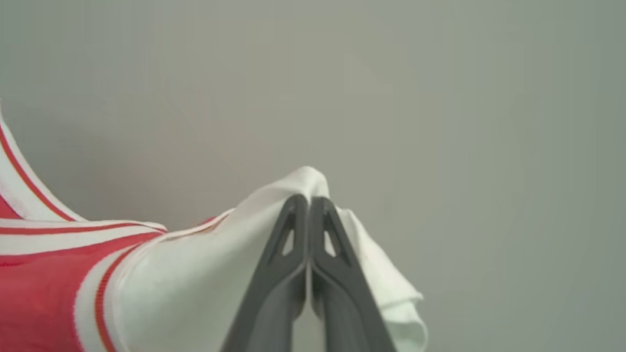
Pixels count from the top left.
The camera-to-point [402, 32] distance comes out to 11.3 inches.
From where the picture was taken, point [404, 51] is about 11.4 inches away.
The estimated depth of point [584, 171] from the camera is 11.2 inches.
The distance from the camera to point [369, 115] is 12.1 inches.
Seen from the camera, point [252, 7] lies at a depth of 11.9 inches.
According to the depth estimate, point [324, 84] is 12.2 inches from the camera.
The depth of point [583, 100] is 10.7 inches.
